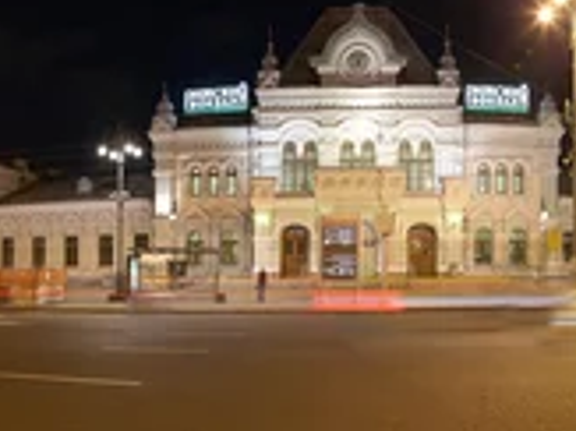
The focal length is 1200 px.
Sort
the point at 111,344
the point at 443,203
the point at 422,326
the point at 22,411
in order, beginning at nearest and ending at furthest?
the point at 22,411 → the point at 111,344 → the point at 422,326 → the point at 443,203

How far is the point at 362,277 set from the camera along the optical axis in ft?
188

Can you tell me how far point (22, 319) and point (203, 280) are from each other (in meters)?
29.7

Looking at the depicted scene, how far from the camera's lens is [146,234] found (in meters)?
66.8

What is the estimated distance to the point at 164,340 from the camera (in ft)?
66.9

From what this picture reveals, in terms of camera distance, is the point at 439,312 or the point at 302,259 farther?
the point at 302,259

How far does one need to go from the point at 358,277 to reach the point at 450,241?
4.98m

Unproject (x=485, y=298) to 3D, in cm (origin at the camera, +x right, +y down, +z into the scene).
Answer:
(598, 250, 3596)

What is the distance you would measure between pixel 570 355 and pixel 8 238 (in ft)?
195

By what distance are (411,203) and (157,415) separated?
49223 mm

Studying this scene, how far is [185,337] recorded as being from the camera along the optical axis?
71.0 ft

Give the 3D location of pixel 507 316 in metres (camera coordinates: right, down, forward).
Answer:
(5.54, 2.54, 30.06)

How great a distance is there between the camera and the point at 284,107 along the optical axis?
59438mm

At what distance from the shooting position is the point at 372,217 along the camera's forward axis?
5816cm

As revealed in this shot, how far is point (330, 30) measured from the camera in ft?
203

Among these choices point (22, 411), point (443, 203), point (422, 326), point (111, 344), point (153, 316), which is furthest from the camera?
point (443, 203)

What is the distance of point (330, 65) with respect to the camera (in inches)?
2298

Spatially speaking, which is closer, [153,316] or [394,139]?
[153,316]

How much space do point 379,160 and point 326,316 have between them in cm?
2793

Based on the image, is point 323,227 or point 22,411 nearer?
point 22,411

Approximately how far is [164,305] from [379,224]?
16806mm

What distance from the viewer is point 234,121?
6160cm

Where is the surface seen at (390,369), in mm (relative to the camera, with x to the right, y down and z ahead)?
(1252, 1865, 14534)
